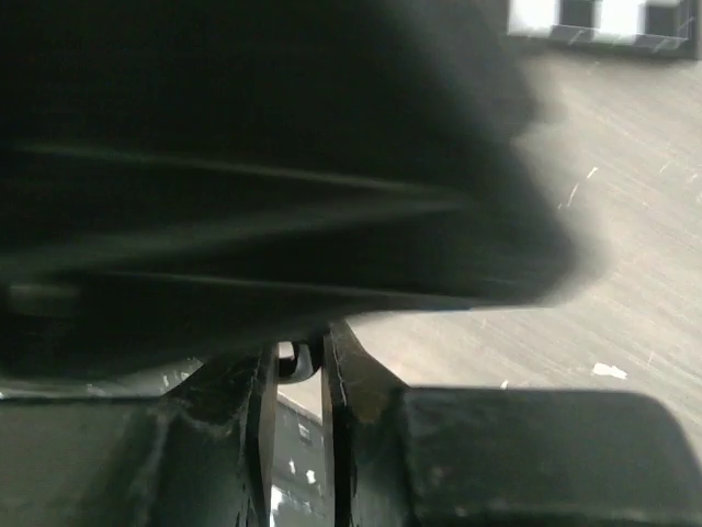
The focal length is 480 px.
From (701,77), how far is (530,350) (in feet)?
0.92

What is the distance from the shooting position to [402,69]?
0.04 meters

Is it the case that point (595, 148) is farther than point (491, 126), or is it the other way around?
point (595, 148)

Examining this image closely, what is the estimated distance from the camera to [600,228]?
41.1cm

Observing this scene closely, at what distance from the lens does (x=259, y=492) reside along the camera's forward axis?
78mm

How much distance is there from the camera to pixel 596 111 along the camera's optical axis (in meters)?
0.42

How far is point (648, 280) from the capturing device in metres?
0.41

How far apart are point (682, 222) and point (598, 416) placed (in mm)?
467

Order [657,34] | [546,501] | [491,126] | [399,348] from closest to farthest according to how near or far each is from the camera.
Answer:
1. [546,501]
2. [491,126]
3. [399,348]
4. [657,34]

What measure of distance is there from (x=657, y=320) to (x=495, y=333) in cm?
13.8

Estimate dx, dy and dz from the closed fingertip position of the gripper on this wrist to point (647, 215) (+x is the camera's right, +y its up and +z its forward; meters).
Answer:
(0.264, 0.057, 0.268)

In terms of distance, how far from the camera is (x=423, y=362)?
38.5cm

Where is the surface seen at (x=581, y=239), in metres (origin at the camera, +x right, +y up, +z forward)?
(0.190, 0.020, 0.408)

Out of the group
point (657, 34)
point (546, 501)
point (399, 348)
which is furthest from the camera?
point (657, 34)

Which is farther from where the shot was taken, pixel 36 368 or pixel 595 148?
pixel 595 148

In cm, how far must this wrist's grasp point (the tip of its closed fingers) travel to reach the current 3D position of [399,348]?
24.6

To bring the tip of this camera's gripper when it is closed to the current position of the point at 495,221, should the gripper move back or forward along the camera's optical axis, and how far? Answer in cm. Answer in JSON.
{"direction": "back", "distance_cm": 8.7}

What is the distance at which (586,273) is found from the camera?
1.336 feet

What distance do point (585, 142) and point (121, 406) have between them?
17.73 inches

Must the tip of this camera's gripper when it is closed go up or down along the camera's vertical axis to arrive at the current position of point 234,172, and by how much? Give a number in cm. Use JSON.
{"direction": "up", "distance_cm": 2.7}

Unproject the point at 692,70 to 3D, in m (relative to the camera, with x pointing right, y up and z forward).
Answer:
(0.292, 0.165, 0.430)

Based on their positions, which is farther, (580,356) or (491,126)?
(580,356)

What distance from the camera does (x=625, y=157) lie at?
41.8cm

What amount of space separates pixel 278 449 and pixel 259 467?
311 millimetres

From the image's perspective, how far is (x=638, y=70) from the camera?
42.4cm

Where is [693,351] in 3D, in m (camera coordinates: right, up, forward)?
(0.282, -0.073, 0.415)

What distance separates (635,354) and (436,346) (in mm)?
167
